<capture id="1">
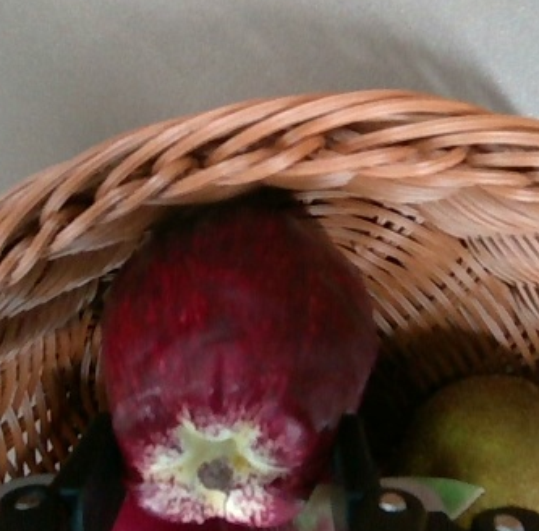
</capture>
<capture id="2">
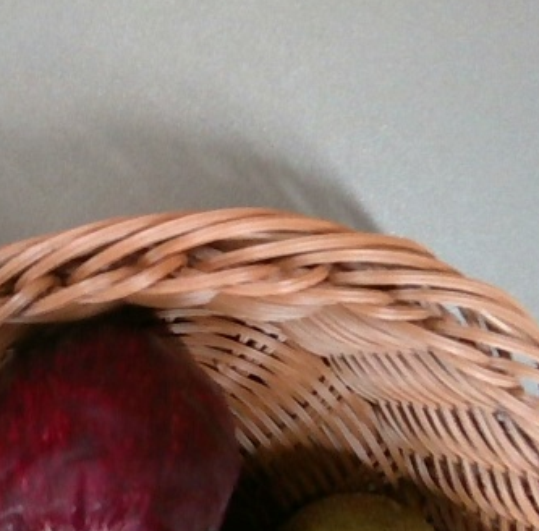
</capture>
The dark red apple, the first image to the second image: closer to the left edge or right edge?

Left edge

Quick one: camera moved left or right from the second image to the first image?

Left

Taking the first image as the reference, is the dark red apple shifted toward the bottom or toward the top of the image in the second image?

Toward the bottom

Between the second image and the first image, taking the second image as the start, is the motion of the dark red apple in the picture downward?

No

